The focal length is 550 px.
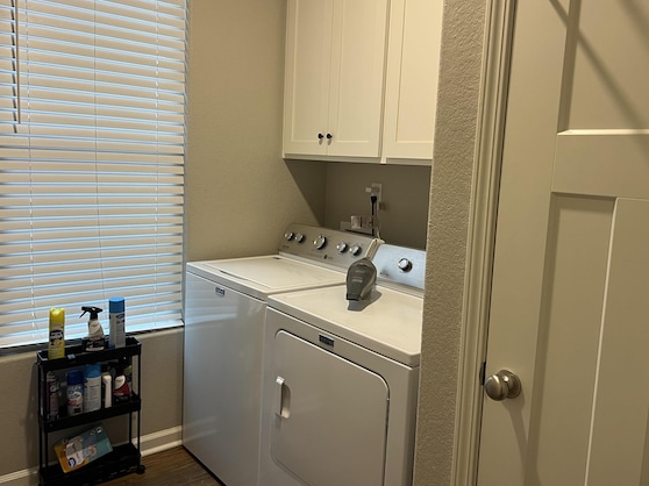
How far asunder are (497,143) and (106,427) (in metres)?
2.29

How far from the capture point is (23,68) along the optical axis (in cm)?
222

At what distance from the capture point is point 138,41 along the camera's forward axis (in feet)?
8.19

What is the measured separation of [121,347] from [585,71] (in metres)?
2.16

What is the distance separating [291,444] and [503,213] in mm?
1246

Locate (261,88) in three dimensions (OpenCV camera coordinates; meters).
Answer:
(-0.33, -0.80, 2.84)

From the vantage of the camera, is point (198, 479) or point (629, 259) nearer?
point (629, 259)

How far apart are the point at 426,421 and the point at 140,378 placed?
168 cm

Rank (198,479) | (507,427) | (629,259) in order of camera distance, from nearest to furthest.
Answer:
1. (629,259)
2. (507,427)
3. (198,479)

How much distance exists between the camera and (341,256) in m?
2.63

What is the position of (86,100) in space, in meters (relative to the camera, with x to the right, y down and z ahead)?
(-1.04, -0.62, 2.40)

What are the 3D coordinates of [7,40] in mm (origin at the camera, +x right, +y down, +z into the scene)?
(-1266, -811, 2185)

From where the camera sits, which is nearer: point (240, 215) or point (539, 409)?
point (539, 409)

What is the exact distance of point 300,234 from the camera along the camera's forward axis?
9.66 feet

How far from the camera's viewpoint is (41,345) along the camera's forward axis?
240cm

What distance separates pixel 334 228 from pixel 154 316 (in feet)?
3.55

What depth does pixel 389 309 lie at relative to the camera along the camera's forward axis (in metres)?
1.98

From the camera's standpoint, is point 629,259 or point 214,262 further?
point 214,262

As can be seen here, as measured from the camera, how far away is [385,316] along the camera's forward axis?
1.89m

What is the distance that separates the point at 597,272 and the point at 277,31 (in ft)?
7.45

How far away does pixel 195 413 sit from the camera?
8.84 ft

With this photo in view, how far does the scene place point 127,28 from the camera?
246 cm

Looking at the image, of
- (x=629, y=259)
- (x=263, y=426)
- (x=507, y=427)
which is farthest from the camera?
(x=263, y=426)
